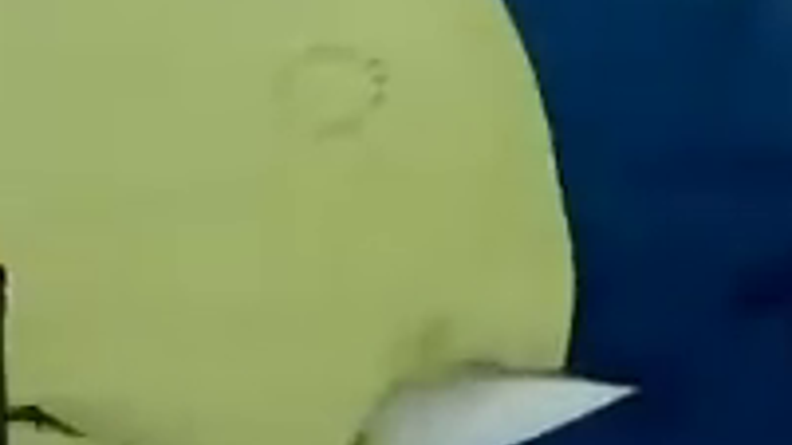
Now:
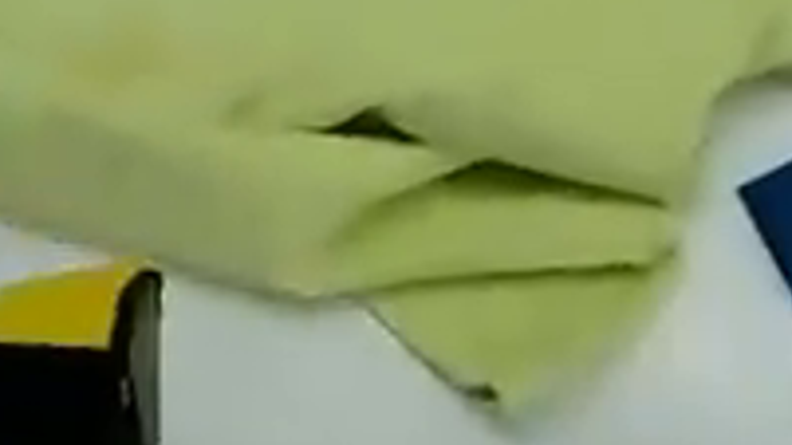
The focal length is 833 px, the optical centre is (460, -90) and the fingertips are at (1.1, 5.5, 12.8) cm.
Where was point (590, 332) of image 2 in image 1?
out of view
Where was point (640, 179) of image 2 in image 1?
out of view
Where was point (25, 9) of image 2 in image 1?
out of view
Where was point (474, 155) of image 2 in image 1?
out of view
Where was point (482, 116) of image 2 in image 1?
[140, 410]
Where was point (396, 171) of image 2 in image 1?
out of view
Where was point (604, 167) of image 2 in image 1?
out of view
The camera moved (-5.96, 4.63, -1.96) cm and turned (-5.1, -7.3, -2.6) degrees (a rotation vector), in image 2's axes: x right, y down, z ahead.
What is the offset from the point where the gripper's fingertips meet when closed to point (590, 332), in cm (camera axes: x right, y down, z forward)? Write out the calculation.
Match in image 1: out of view, so can't triangulate
Depth by eye: about 15.8 cm
Right of the camera: about 2.7 cm
Down from the camera: about 8.9 cm
From the fingertips = (right, down, depth) - fingertips = (2.7, 8.9, 15.8) - (1.1, 5.5, 12.8) = (1.6, 3.4, 3.0) cm
Would the fingertips close on that exact spot? no
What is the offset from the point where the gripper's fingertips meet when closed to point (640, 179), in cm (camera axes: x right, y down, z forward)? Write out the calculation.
Match in image 1: out of view, so can't triangulate
Depth by eye: about 17.4 cm
Right of the camera: about 4.0 cm
Down from the camera: about 5.9 cm
From the fingertips = (right, down, depth) - fingertips = (4.0, 5.9, 17.4) - (1.1, 5.5, 12.8) = (2.9, 0.4, 4.6) cm
Would the fingertips close on that exact spot? no
